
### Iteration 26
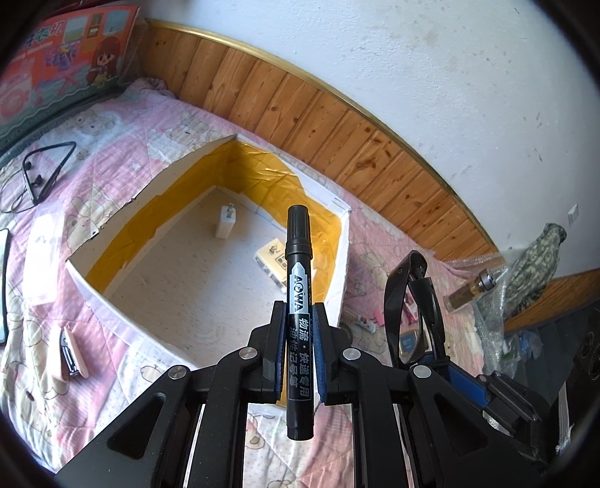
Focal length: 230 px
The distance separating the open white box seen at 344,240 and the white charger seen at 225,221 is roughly 16.2 cm.
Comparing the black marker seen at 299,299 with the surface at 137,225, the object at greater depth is the surface at 137,225.
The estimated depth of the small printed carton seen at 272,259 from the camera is 32.6 cm.

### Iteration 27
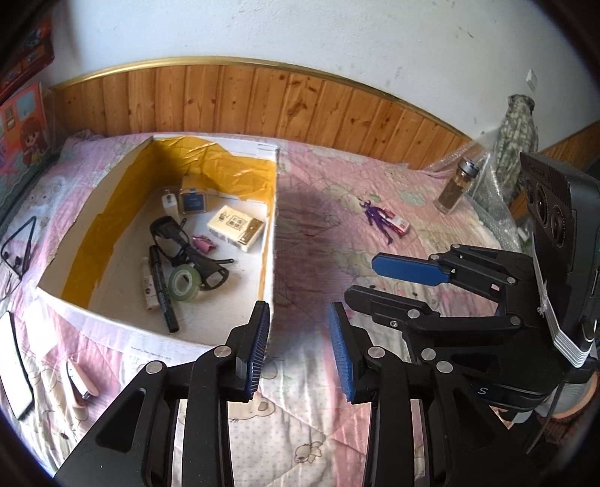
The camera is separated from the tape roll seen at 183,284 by 26.3 cm.
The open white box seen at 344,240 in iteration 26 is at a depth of 29.7 cm.
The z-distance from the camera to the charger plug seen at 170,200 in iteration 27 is 30.2 cm.
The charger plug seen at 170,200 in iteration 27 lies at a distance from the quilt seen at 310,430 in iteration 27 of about 35.4 cm.
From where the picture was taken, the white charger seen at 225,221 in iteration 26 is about 30.3 cm away.
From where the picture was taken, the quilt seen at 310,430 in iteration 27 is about 19.1 cm away.
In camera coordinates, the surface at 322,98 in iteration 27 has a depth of 51.9 cm.
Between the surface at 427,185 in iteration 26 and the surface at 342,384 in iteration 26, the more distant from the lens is the surface at 427,185 in iteration 26.
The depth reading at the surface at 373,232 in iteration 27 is 42.9 cm.
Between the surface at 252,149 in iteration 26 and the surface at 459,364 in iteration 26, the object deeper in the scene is the surface at 459,364 in iteration 26.
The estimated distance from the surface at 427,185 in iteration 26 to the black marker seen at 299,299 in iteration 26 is 63.7 cm.
